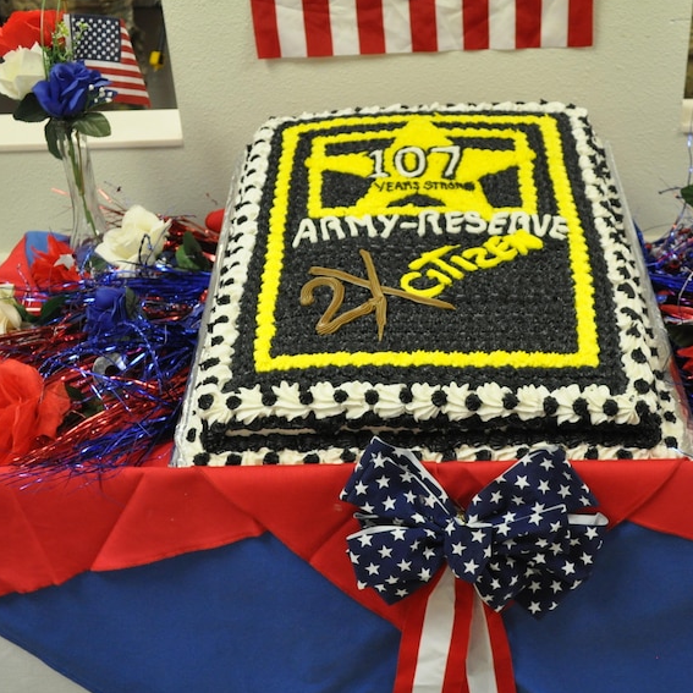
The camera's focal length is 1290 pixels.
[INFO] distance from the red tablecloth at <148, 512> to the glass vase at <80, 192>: 0.48 m
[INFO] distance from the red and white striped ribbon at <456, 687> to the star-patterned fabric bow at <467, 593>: 0.10 m
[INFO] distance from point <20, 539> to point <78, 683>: 0.17 m
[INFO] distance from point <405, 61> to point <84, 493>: 0.74 m
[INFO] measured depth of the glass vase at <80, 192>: 1.53 m
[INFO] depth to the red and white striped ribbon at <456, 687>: 1.25 m
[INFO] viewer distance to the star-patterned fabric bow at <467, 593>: 1.23 m
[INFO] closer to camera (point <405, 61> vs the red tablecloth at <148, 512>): the red tablecloth at <148, 512>
